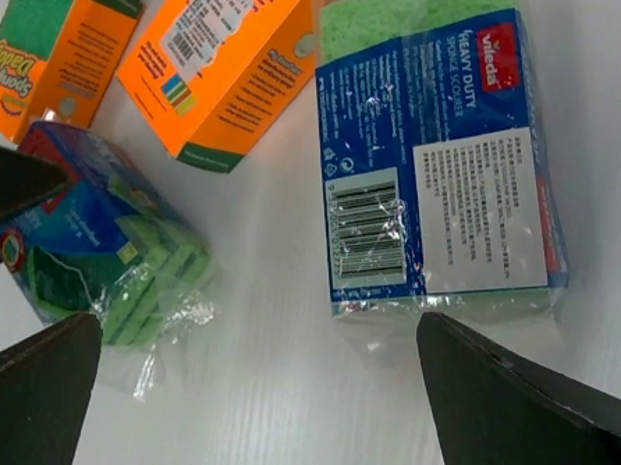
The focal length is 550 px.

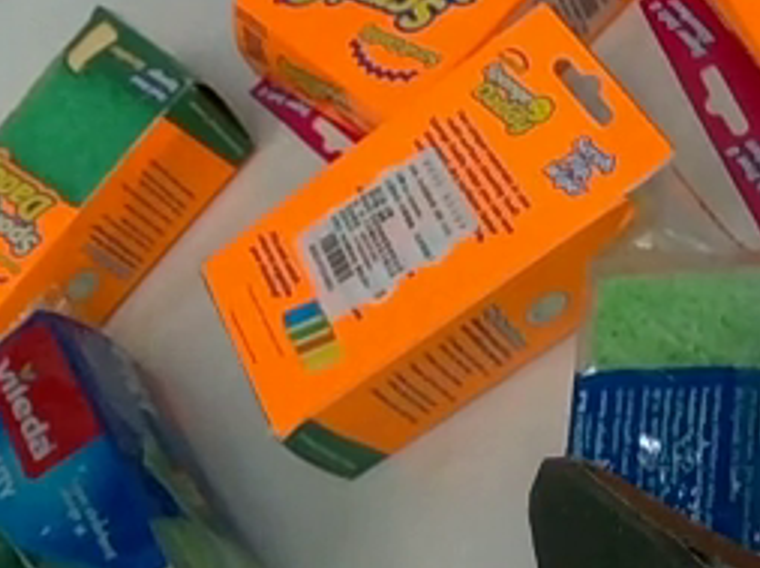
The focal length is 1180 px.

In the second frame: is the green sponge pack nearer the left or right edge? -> right
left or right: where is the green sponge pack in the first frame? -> left
